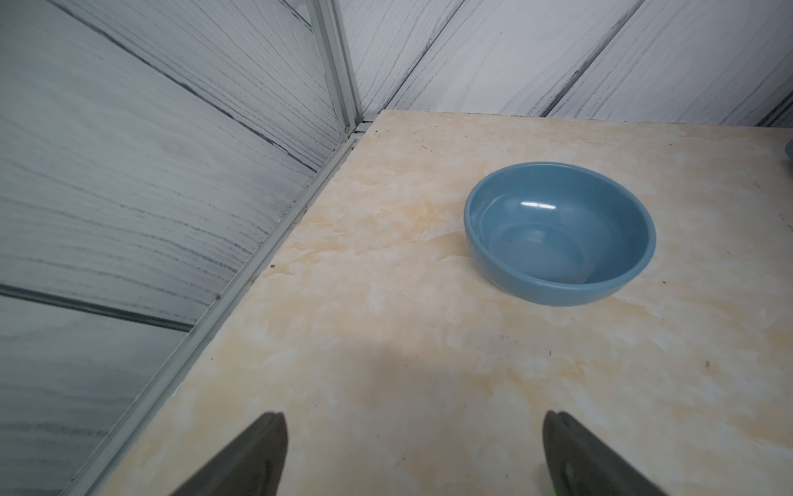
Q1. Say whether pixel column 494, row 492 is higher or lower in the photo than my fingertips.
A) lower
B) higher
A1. A)

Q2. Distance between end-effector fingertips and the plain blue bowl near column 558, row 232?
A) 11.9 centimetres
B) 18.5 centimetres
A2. B)

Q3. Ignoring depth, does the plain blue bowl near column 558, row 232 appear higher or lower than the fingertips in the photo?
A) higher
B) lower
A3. A)

